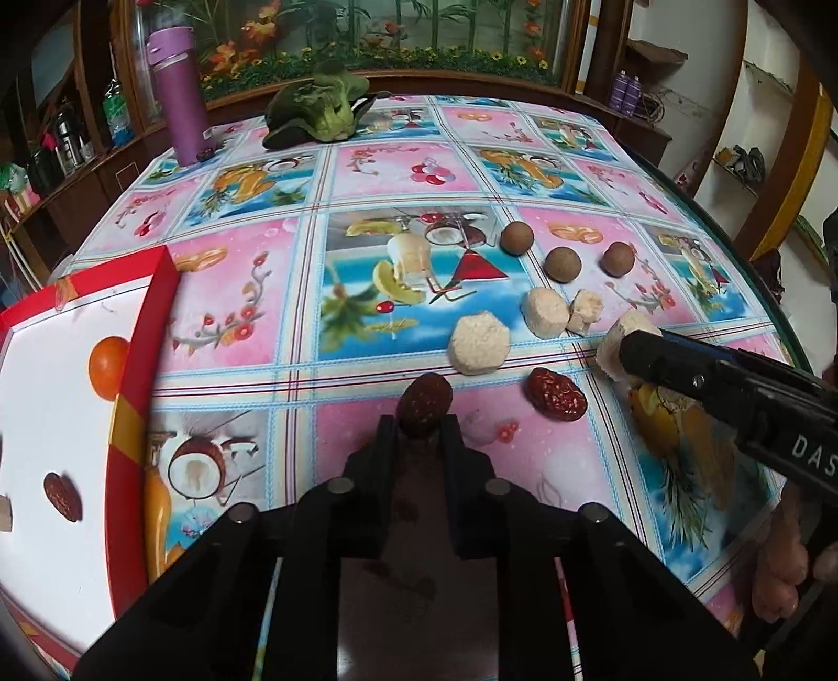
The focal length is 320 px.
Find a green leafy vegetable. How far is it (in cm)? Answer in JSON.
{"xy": [319, 107], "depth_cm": 25.9}
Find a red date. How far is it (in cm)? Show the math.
Location: (424, 403)
Endpoints: (406, 435), (441, 376)
Size in pixels = √((441 - 406)² + (435 - 376)²) = 69 px
True size ≈ 2.7 cm
Distance from the camera = focal length · true size / size in pixels = 320 · 2.7 / 69 = 12.5 cm
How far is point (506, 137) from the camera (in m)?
0.345
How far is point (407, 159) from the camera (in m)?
0.274
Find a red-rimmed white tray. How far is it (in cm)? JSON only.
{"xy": [141, 335], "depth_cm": 11.9}
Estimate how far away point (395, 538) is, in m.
0.101
